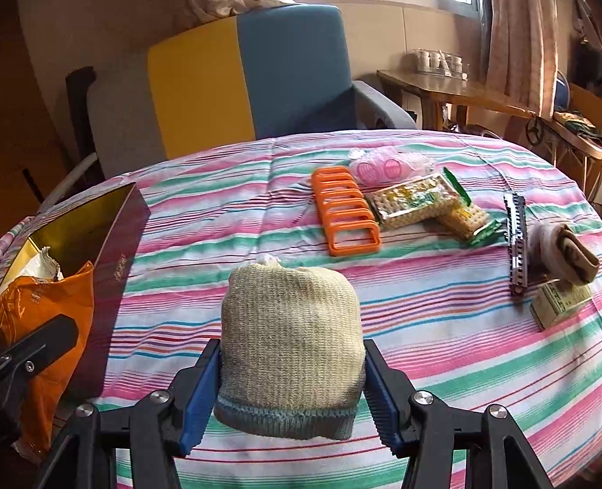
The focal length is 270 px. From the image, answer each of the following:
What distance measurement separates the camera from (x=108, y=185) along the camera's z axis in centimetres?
46.5

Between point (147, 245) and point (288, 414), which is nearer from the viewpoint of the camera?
point (288, 414)

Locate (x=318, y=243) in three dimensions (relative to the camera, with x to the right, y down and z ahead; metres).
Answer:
(0.017, -0.001, 0.258)

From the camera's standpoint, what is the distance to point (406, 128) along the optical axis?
0.534 m

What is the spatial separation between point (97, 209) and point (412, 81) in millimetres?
988

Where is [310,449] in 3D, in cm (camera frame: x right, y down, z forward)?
(0.7, 11.8, 12.4)

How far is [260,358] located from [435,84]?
3.410 ft

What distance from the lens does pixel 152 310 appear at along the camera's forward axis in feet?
0.714

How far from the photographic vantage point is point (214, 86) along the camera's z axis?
32.47 inches

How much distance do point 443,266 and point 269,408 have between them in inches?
7.87

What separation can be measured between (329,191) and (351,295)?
0.634 feet

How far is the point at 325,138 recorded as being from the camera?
44.2 cm

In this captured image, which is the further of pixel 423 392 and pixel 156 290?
pixel 156 290

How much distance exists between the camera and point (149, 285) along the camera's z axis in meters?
0.241

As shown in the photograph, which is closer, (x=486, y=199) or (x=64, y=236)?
(x=486, y=199)

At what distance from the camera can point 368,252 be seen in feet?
0.793

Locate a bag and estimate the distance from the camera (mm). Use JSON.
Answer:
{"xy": [383, 167], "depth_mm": 301}

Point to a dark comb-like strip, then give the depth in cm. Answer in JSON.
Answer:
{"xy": [517, 246], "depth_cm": 20.1}

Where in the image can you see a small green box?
(561, 305)

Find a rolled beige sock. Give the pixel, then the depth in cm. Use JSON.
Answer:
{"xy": [291, 342], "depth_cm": 8.8}

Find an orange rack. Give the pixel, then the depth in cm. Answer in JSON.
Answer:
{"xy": [346, 217], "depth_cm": 25.8}

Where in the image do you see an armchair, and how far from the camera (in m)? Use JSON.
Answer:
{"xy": [247, 79], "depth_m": 0.818}

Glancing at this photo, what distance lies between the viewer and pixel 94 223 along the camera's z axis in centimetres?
32.8
